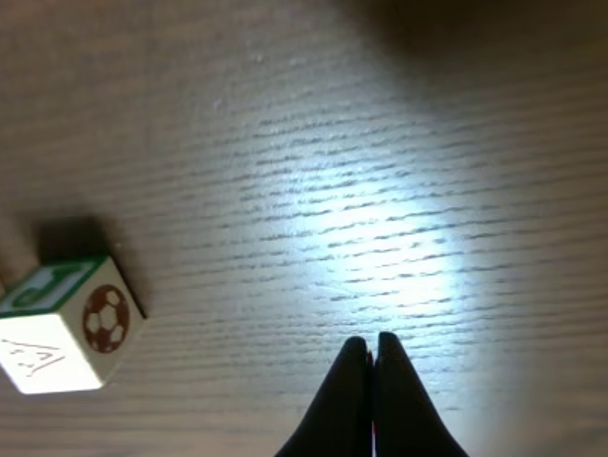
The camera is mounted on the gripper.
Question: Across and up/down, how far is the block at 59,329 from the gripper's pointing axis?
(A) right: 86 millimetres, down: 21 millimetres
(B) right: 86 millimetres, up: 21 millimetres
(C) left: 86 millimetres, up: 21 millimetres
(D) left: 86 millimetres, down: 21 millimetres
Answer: (D) left: 86 millimetres, down: 21 millimetres

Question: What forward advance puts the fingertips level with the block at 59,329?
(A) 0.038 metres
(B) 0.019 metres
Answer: (A) 0.038 metres

